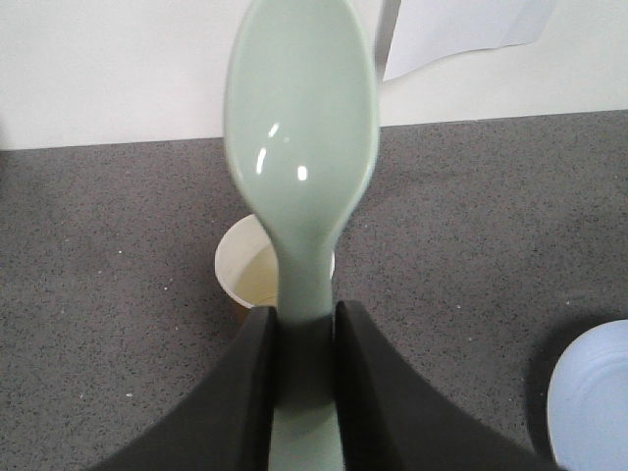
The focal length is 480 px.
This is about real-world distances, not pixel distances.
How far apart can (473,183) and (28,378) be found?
0.488 meters

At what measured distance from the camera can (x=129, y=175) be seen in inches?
21.58

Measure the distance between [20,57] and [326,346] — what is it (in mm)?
506

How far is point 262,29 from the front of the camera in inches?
5.03

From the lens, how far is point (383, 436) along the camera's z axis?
6.7 cm

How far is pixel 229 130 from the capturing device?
0.402ft

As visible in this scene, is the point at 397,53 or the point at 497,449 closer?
the point at 497,449

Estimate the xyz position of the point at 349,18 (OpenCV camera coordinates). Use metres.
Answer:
(0.012, -0.051, 0.128)

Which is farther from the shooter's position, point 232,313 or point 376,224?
point 376,224

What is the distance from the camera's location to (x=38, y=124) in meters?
0.554

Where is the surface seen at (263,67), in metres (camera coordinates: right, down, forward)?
(-0.011, -0.039, 0.128)

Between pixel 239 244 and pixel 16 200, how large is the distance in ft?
0.970

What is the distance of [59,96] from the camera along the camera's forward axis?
528 mm

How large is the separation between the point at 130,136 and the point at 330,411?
0.536 meters

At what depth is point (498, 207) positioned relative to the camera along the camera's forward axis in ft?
1.797

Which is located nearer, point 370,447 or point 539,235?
point 370,447

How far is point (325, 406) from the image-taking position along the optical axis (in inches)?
4.34

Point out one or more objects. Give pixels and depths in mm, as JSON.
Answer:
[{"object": "spoon", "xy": [299, 129], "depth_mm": 126}]
